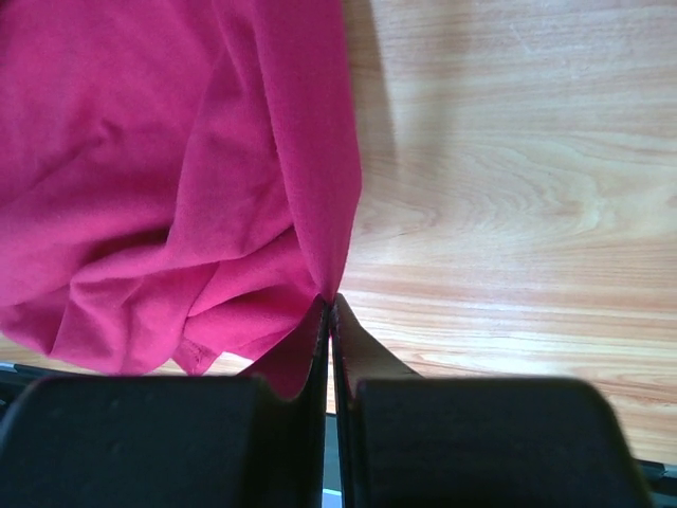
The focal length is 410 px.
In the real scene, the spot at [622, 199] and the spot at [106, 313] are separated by 22 centimeters, point to point.
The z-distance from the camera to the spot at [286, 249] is 18 centimeters.
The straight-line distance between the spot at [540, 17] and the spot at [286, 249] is 12 centimeters.
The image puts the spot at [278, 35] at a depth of 11 centimeters.
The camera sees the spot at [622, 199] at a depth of 14 centimeters.
